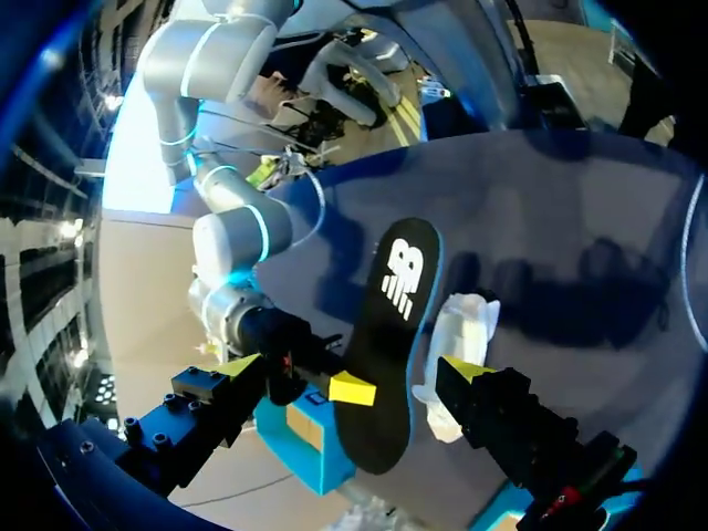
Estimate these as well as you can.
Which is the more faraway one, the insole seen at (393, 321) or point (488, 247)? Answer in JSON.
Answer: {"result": "point (488, 247)"}
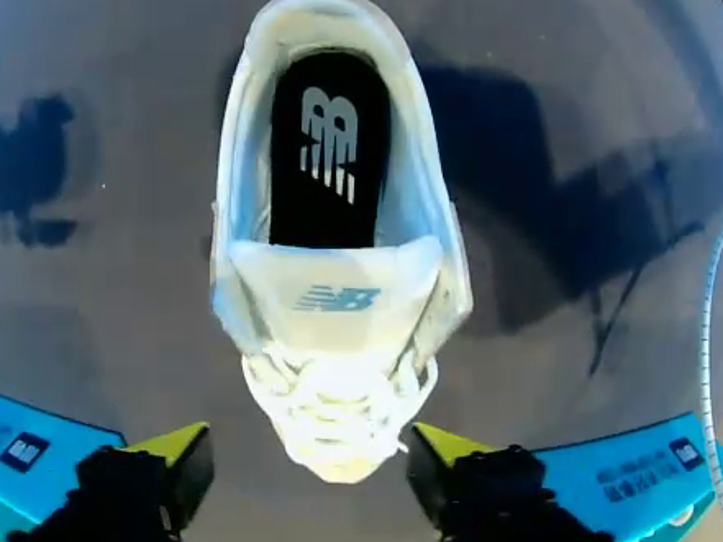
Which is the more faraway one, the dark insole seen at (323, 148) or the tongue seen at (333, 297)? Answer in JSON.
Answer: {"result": "dark insole"}
